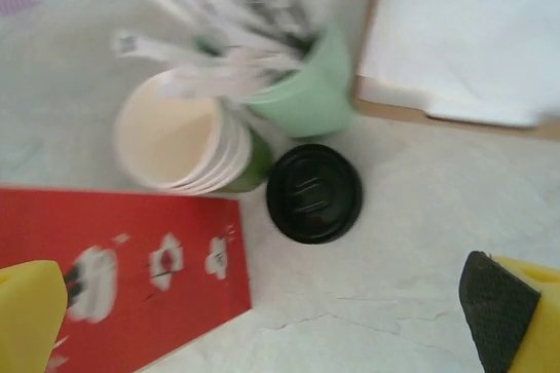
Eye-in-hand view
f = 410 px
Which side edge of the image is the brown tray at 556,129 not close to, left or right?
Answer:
left
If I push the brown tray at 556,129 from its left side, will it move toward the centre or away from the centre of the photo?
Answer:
away from the centre
